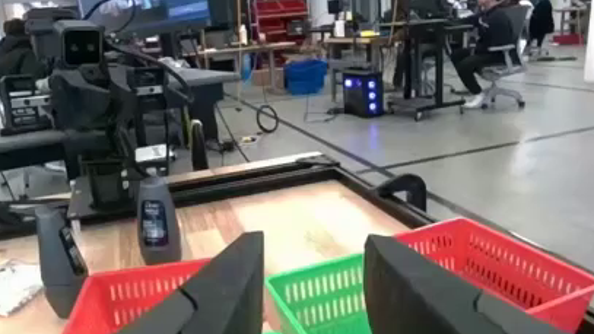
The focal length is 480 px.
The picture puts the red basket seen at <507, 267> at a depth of 43.7 centimeters.
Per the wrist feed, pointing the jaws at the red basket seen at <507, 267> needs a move down.
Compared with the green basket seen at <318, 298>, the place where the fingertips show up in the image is higher.
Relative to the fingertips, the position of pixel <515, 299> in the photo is lower.
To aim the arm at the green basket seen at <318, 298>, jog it 3.2 centimeters right and 20.0 centimeters down.
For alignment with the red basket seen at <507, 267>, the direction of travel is right.
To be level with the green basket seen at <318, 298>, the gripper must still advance 25.9 centimeters.
